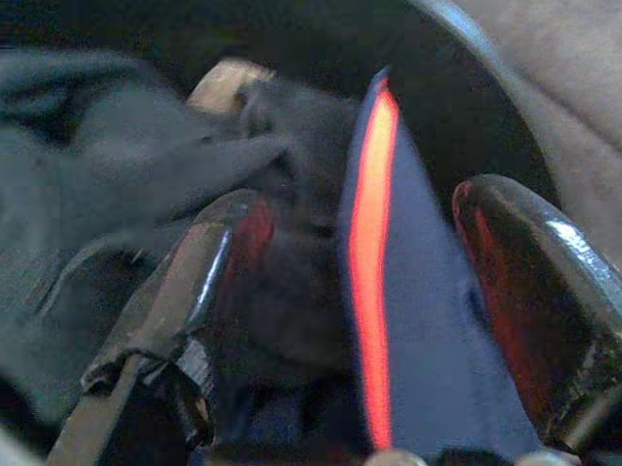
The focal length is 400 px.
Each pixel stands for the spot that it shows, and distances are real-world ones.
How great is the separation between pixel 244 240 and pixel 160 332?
0.080 ft

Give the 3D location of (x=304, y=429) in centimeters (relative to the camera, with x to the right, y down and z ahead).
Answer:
(-0.2, 5.8, 11.7)

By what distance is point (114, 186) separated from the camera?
0.106 metres

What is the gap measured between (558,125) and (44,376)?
2.766ft

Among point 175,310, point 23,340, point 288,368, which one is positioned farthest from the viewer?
point 288,368

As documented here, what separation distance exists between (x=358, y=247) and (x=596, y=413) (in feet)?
0.219

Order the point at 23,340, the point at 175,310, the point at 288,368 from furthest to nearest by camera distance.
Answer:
the point at 288,368 > the point at 23,340 > the point at 175,310

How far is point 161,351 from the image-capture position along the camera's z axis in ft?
0.187

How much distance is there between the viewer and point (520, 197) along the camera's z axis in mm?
77

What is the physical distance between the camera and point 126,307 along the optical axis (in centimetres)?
6.4

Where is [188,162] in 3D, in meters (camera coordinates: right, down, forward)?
(-0.038, -0.022, 0.125)

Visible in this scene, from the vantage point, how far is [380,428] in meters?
0.094

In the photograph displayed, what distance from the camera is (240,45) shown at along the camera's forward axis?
0.247m

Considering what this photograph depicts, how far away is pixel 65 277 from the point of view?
0.291ft

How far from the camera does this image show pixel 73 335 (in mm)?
90

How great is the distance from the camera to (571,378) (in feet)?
0.197

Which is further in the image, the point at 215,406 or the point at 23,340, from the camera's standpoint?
the point at 23,340

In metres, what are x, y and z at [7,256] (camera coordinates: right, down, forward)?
(-0.071, 0.006, 0.093)

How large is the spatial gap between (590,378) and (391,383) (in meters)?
0.058

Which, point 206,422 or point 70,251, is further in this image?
point 70,251

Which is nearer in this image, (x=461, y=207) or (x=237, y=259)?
(x=237, y=259)

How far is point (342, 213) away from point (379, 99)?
54 mm

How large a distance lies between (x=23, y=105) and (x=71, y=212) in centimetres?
5.4
